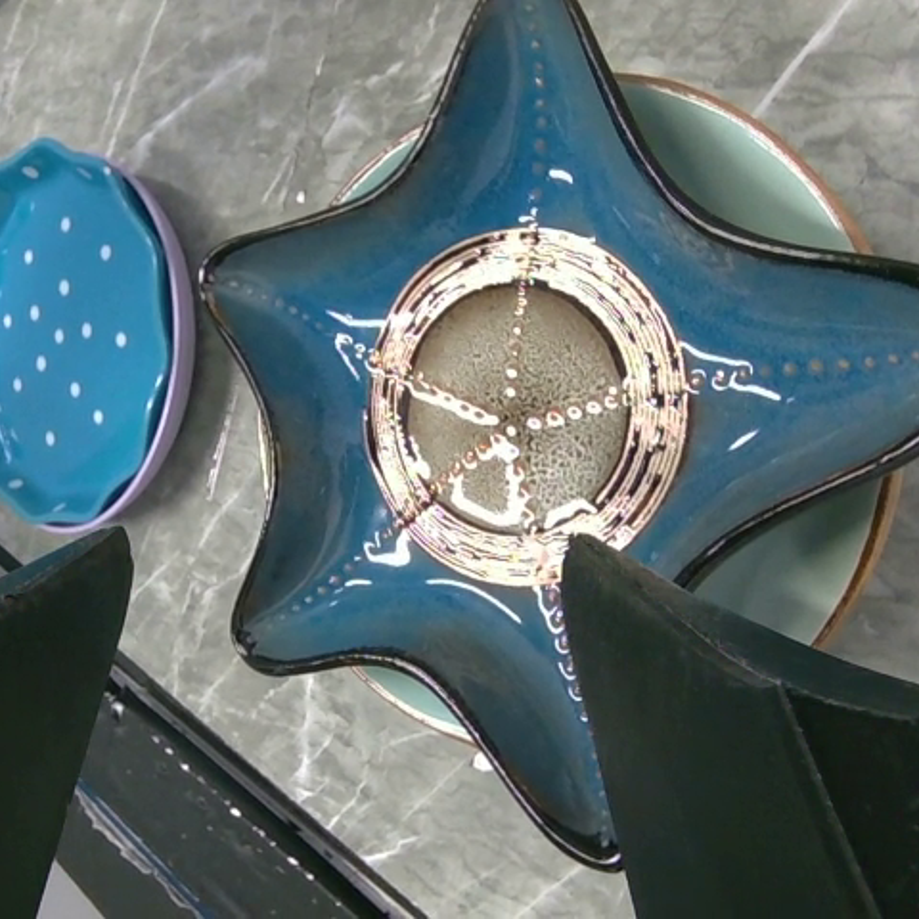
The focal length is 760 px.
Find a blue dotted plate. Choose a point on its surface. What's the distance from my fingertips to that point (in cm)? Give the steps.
Where the fingertips would meet: at (340, 549), depth: about 14.9 cm
Blue dotted plate: at (56, 297), depth: about 40.3 cm
Ahead = object depth - fingertip depth = 40.3 - 14.9 = 25.4 cm
Right of the fingertips: about -16.2 cm
Down from the fingertips: about -10.3 cm
Total distance = sqrt(ahead^2 + right^2 + down^2) = sqrt(25.4^2 + (-16.2)^2 + (-10.3)^2) = 31.8 cm
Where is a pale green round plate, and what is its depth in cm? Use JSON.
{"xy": [797, 579], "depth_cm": 17.7}
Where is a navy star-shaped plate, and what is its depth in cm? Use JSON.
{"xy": [784, 372], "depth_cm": 17.1}
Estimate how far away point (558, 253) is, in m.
0.21
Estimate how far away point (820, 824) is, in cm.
6.3
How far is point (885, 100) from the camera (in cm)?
20.5
